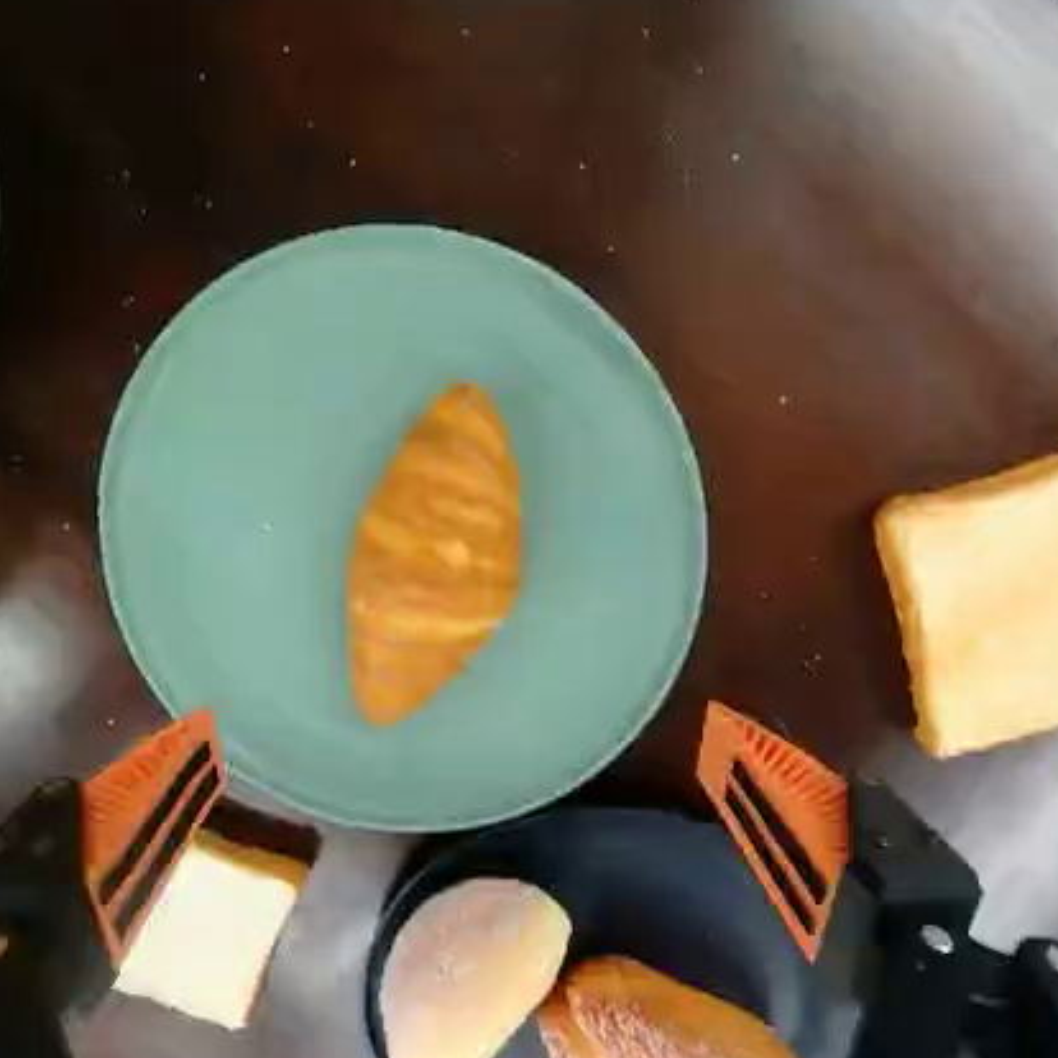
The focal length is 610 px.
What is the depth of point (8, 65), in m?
0.243
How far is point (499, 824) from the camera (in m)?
0.292
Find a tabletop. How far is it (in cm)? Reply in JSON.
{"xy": [770, 118], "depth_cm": 21.8}
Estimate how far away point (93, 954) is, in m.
0.119
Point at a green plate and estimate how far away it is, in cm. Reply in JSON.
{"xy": [221, 502], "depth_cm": 26.0}
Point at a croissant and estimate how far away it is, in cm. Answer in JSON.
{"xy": [438, 553], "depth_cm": 23.1}
